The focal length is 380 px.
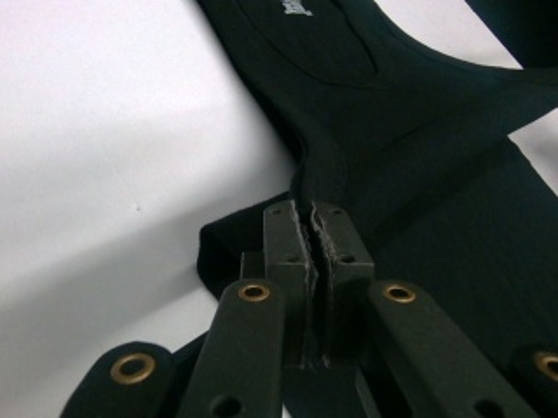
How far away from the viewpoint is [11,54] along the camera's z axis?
0.152 meters

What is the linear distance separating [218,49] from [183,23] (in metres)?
0.025

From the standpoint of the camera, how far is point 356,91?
27.1 centimetres

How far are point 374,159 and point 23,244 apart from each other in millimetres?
186

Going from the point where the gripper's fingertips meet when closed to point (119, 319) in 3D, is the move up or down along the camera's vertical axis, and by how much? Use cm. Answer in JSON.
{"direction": "down", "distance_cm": 3.1}

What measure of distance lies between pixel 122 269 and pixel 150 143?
6.0 centimetres

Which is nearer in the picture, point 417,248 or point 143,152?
point 143,152

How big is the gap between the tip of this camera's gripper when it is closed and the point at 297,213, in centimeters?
0.6

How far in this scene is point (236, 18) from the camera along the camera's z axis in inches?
9.58

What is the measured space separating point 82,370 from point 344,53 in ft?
0.884

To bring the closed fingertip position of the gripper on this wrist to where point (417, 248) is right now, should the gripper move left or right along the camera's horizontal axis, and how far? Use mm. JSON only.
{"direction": "right", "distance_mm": 76}

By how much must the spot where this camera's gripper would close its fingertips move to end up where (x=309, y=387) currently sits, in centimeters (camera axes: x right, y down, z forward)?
(0.4, 6.0, 2.8)

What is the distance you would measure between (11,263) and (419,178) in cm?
22.7

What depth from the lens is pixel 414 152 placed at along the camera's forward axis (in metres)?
0.253

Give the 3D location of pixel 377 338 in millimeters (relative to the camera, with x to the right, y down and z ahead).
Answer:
(18, 23, 68)

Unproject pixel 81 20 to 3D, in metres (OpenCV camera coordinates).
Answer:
(-0.097, -0.092, 0.180)

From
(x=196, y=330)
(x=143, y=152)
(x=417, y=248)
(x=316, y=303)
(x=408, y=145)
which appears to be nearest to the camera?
(x=316, y=303)

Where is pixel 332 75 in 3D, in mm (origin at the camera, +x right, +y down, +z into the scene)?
(37, -94, 268)

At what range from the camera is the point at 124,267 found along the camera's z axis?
0.135m

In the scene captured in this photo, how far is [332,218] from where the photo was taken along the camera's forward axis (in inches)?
3.95

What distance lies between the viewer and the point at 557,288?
0.942 ft

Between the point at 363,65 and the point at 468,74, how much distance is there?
106mm

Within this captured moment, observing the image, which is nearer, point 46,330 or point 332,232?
point 332,232

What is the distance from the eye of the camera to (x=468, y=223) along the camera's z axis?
0.880ft

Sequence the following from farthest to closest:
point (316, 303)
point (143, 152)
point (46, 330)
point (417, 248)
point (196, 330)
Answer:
point (417, 248) > point (143, 152) > point (196, 330) > point (46, 330) > point (316, 303)

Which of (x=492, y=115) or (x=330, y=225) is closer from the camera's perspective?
(x=330, y=225)

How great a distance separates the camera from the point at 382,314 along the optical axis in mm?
67
